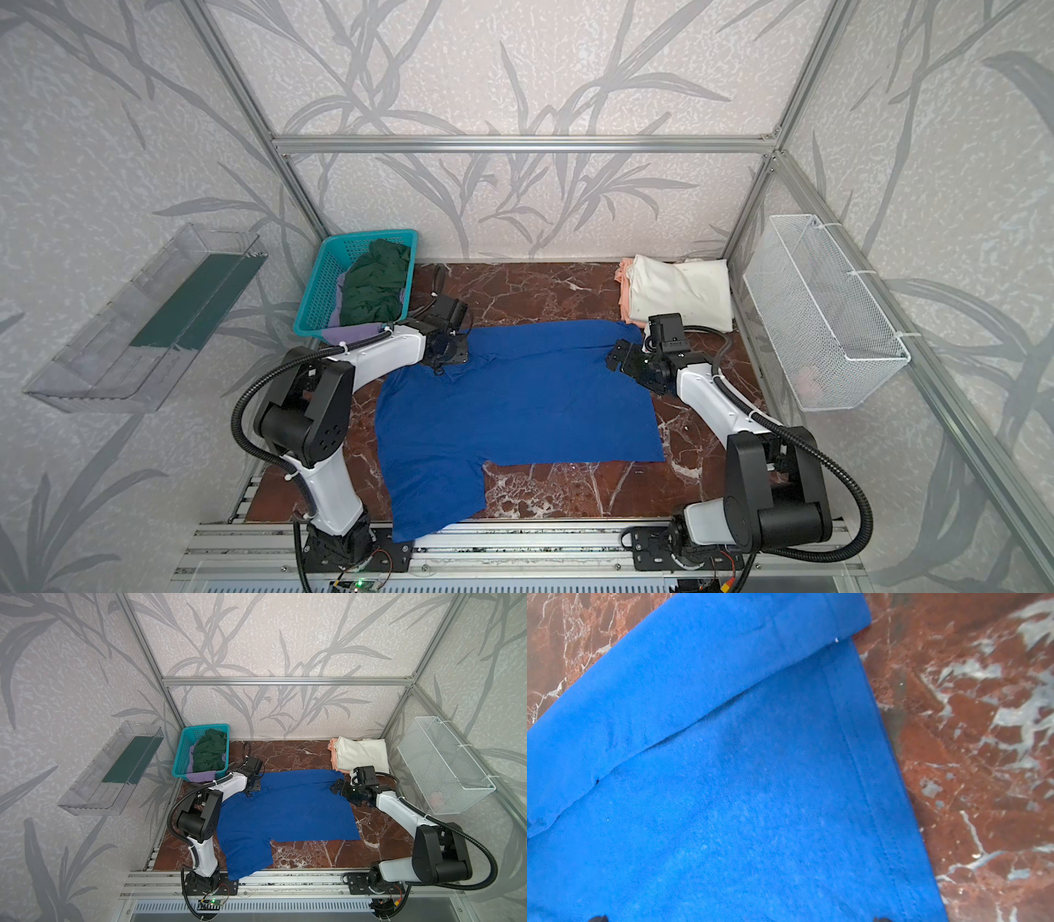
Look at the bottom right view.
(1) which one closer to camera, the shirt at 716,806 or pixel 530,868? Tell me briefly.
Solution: Of the shirt at 716,806 and pixel 530,868, the shallower in depth is the shirt at 716,806.
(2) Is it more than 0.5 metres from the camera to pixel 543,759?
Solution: No
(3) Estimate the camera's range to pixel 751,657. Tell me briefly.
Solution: Pixel 751,657 lies at roughly 16.7 centimetres from the camera.
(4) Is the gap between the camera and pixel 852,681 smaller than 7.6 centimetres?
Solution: No
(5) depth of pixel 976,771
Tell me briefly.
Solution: The camera is separated from pixel 976,771 by 14.3 centimetres.
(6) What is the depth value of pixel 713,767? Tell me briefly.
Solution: Pixel 713,767 appears at a camera distance of 18.1 centimetres.
